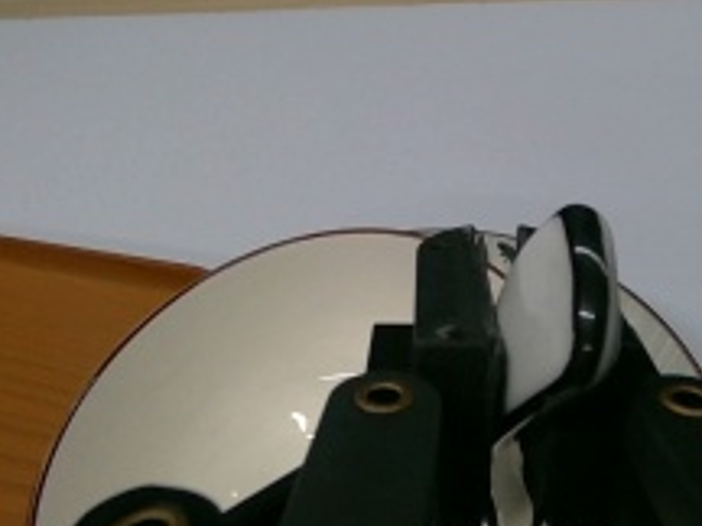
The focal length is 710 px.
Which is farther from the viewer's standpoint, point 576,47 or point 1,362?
point 576,47

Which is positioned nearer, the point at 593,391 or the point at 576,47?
the point at 593,391

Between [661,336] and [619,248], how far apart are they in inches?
2.87

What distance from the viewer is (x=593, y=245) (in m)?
0.076

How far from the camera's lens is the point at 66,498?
158 mm

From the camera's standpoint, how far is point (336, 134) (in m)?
0.354

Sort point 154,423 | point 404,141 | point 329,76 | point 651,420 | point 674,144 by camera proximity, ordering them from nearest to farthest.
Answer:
1. point 651,420
2. point 154,423
3. point 674,144
4. point 404,141
5. point 329,76

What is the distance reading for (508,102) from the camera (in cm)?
33.5

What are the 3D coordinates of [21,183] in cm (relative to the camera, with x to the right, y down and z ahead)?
(-18.0, -4.4, 40.7)

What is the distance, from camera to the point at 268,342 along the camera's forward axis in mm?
189

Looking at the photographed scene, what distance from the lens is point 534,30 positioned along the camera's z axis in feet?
1.224

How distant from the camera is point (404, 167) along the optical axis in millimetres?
322

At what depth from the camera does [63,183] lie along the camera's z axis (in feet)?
1.292

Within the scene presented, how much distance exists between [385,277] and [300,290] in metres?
0.023

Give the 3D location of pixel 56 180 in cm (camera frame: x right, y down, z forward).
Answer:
(-15.8, -4.6, 40.0)

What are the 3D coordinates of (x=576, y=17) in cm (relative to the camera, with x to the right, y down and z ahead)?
(12.5, -13.5, 37.3)

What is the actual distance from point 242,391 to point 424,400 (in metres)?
0.122

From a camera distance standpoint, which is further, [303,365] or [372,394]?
[303,365]

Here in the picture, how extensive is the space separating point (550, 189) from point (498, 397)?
21.9 cm

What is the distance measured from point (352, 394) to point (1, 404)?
253mm

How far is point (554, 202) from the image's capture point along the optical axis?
279mm

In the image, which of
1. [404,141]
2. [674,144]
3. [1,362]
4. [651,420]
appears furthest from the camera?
[404,141]
